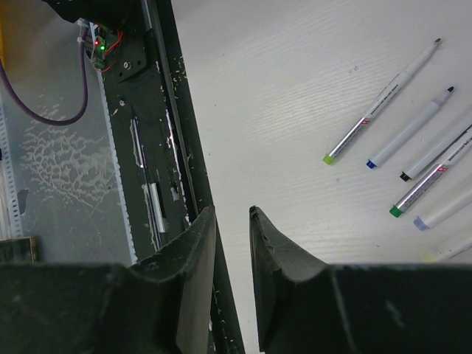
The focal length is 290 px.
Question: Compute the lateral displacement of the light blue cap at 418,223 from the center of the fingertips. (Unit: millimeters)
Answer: Something like 155 mm to the right.

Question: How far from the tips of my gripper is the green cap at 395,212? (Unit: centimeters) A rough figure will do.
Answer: About 17 cm.

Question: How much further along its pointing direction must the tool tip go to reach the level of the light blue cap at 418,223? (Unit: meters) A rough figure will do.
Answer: Still 0.04 m.

